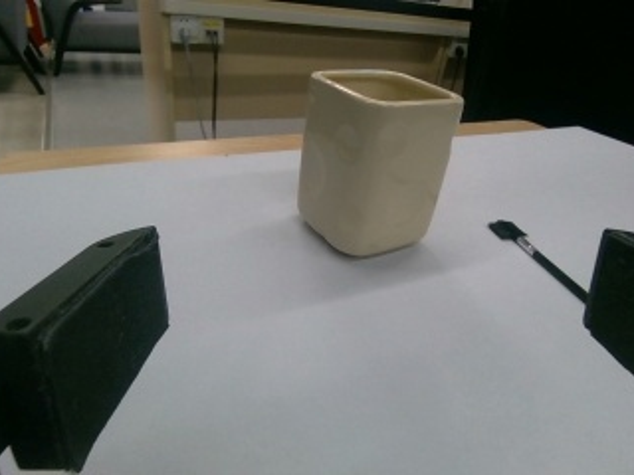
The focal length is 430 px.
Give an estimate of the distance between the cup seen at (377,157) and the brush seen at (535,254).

0.166 m

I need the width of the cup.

0.095 m

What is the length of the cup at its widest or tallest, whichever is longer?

0.136 m

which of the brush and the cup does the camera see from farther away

the brush

